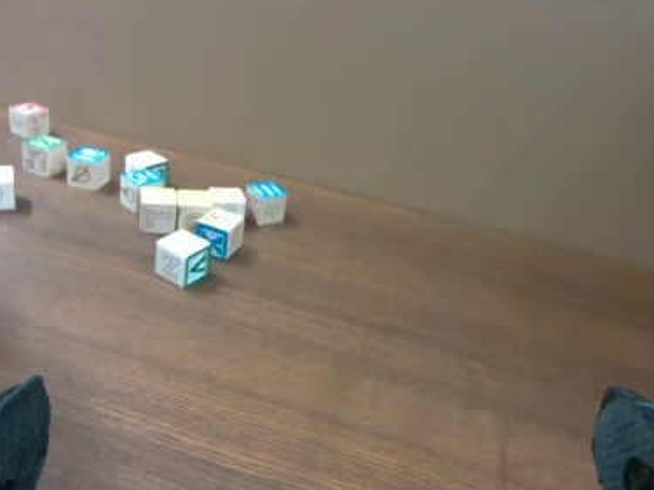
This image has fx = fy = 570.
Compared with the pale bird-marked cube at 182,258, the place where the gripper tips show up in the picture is lower.
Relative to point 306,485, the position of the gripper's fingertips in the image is higher.
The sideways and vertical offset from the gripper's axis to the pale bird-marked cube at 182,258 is 4.2 in to the left and 5.5 in down.
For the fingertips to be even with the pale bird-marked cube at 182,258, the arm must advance 11.5 in.
